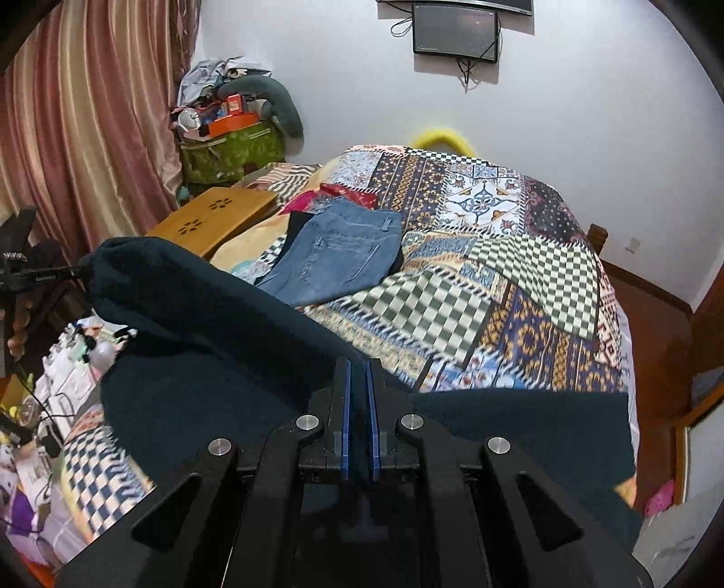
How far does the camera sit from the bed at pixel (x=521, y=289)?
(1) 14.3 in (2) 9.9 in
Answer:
(1)
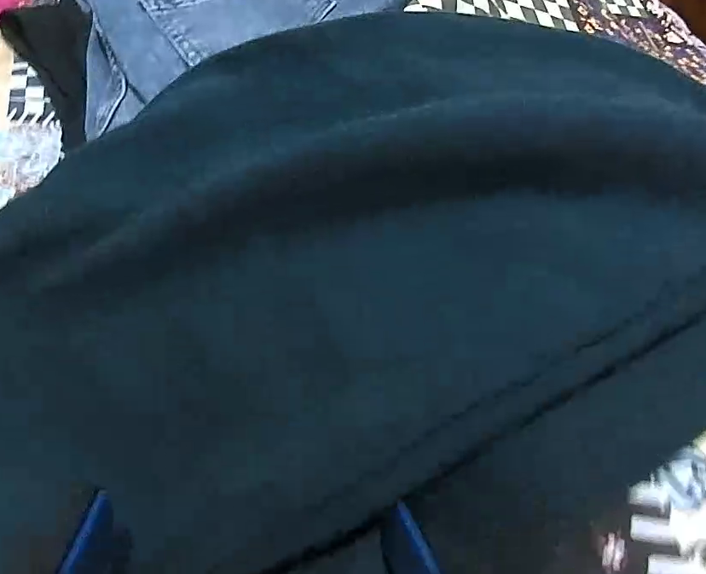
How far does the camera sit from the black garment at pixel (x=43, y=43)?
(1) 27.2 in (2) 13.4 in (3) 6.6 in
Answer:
(2)
